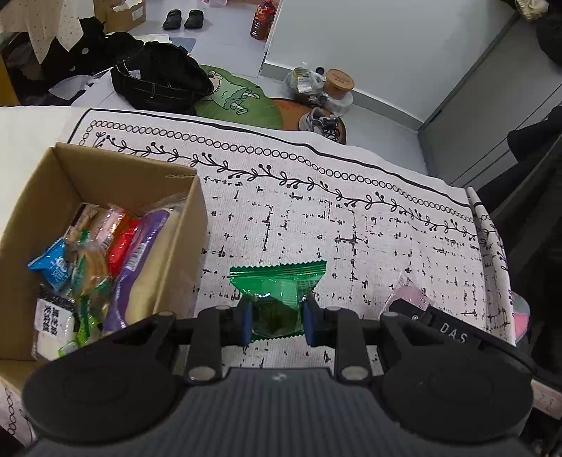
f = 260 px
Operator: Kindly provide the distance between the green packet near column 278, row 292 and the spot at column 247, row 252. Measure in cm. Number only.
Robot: 13.6
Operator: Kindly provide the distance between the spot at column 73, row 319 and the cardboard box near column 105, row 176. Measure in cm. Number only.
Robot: 12.8
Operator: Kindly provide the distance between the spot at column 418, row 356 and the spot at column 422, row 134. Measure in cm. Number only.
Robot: 150.7
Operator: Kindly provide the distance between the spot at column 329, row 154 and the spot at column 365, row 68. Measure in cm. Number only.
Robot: 100.0
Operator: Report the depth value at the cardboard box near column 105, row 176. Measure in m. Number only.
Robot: 0.190
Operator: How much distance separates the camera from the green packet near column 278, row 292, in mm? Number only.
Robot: 131
